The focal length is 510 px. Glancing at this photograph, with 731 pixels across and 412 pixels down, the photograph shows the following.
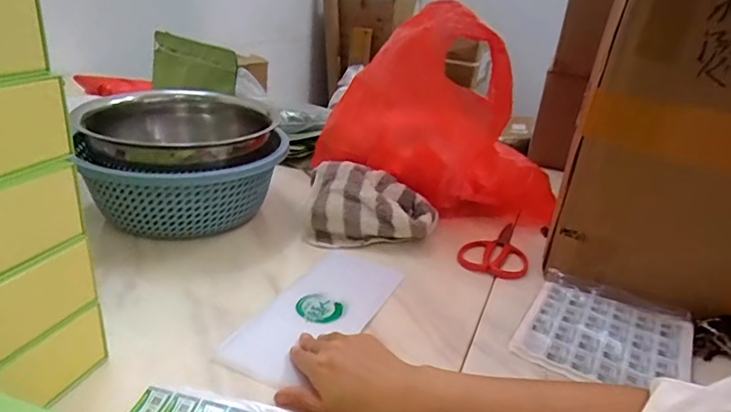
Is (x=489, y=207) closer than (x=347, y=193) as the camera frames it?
No

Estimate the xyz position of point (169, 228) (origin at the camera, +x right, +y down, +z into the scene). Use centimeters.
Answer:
(-26.5, 3.1, 68.6)

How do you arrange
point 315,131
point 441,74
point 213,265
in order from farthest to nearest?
point 315,131
point 441,74
point 213,265

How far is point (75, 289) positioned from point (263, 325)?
0.19 meters

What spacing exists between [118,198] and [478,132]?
1.702 feet

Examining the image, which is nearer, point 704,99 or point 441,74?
point 704,99

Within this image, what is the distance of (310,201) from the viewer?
2.508 feet

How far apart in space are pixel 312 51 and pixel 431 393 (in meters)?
2.37

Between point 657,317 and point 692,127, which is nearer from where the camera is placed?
point 692,127

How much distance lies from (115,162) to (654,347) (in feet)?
2.29

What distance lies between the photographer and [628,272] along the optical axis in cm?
61.2

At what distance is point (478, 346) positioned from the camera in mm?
555

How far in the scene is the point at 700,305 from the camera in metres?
0.60

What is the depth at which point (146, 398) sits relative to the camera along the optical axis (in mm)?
454

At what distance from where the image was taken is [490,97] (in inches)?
29.91

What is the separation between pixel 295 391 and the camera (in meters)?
0.46

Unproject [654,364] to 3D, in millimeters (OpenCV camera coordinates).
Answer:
(315, 172, 552)

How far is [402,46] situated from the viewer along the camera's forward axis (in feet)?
2.33

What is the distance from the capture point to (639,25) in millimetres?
546

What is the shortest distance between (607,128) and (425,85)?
267 mm

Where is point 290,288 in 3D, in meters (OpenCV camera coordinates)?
(-0.093, 0.102, 0.628)

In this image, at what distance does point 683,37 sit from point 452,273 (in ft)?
1.29

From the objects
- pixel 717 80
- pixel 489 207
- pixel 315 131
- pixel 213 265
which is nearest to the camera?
pixel 717 80
